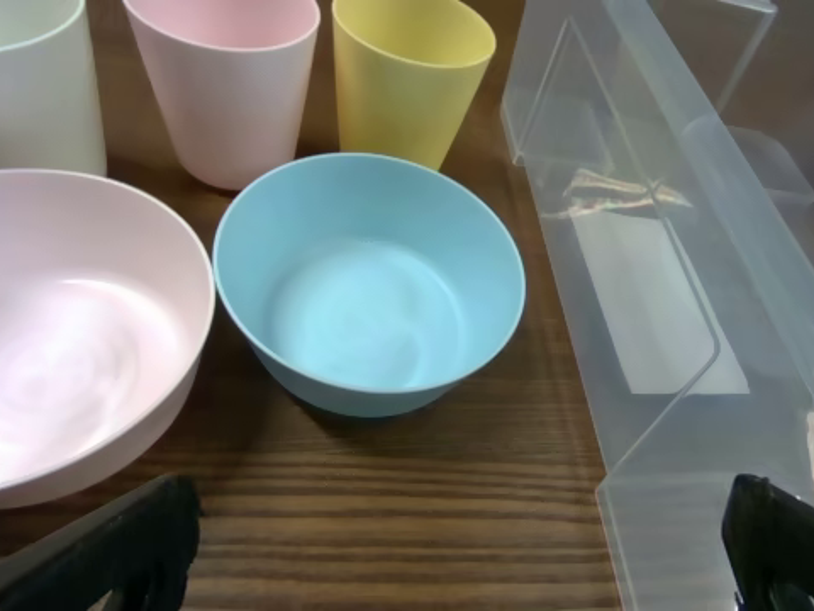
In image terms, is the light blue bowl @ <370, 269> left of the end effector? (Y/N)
Y
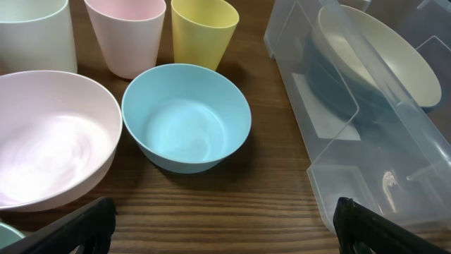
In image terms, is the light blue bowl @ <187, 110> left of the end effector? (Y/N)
Y
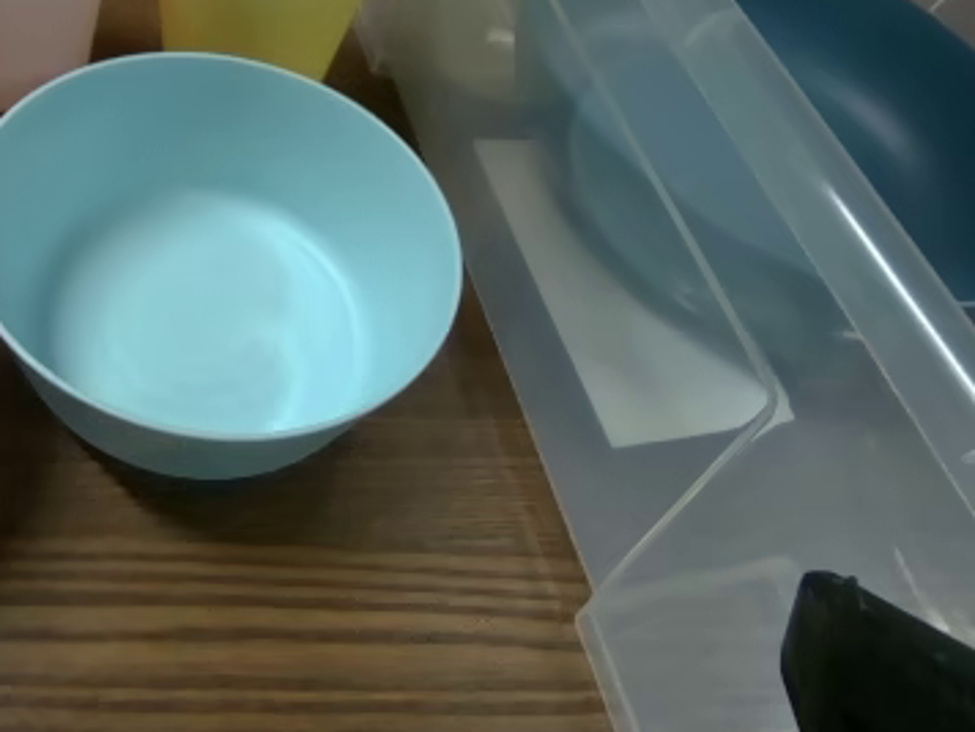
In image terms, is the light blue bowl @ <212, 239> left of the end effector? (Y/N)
Y
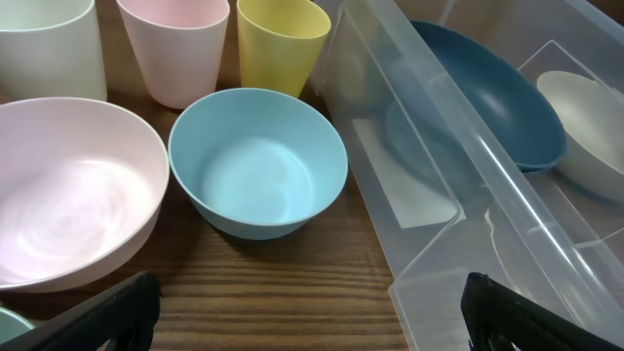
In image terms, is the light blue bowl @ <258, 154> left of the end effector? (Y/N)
Y
